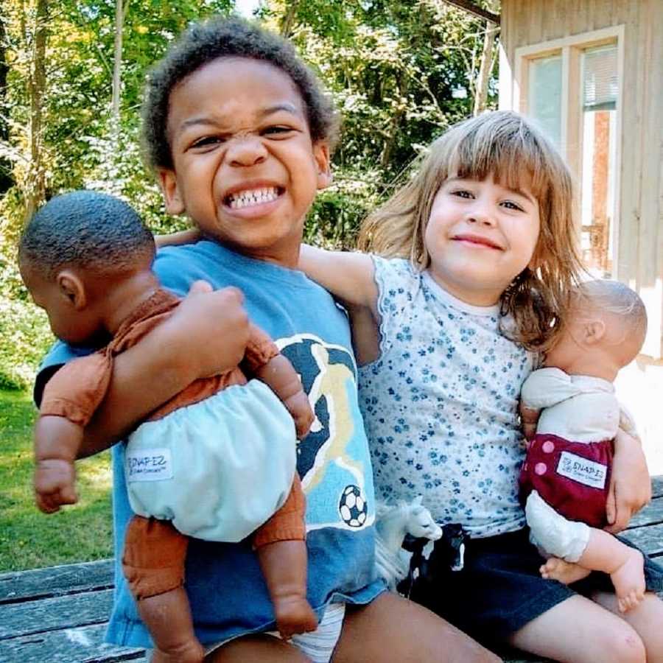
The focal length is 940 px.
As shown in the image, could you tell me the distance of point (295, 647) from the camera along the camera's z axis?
1.62 metres

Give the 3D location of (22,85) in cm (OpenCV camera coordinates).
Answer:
(-475, -379, 1446)

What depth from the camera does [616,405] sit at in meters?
2.12

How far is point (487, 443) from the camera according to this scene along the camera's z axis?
2.07 meters

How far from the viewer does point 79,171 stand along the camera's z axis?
43.5 feet

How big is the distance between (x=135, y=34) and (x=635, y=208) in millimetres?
9283

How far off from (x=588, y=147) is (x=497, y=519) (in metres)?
5.70

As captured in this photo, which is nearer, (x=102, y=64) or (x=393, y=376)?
(x=393, y=376)

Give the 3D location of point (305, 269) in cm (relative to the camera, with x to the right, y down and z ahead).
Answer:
(-5, -13, 196)

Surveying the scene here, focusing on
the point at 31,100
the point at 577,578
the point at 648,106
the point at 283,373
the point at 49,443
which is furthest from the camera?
the point at 31,100

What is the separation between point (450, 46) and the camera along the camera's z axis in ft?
51.6

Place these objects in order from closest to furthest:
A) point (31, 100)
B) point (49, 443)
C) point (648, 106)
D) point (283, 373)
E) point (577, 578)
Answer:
point (49, 443) < point (283, 373) < point (577, 578) < point (648, 106) < point (31, 100)

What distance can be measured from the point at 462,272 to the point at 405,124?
1456 centimetres

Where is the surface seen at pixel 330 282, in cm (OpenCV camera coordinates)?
(0, -10, 201)

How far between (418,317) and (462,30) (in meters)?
14.7

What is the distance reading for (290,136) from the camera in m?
1.71

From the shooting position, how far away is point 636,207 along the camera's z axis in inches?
258

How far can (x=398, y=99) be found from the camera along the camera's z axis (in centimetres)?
1588

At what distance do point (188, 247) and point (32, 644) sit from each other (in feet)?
3.39

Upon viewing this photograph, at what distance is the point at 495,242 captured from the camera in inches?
79.7

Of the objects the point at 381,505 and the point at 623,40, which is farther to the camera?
the point at 623,40

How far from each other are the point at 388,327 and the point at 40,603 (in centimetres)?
117

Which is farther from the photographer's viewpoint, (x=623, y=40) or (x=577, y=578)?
(x=623, y=40)
